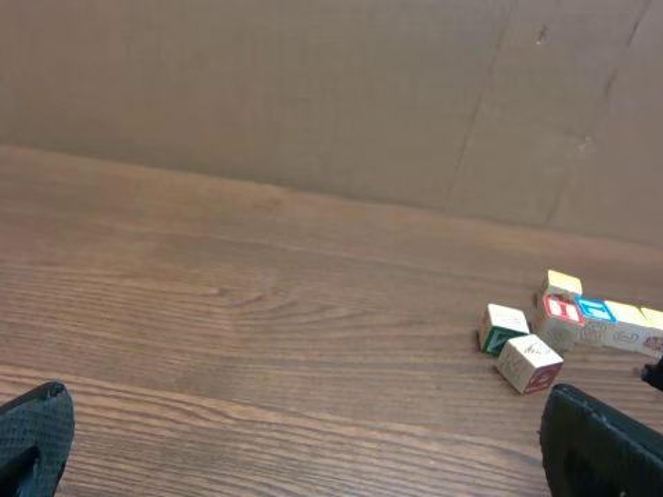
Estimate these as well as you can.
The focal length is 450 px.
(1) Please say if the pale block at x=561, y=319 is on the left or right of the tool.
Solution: Right
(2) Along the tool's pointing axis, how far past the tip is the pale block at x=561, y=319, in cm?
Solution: 24.7cm
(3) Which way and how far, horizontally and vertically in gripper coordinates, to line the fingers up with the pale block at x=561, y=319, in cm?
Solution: Right by 22.4cm, down by 15.0cm
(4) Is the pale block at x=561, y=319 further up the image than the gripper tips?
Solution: Yes
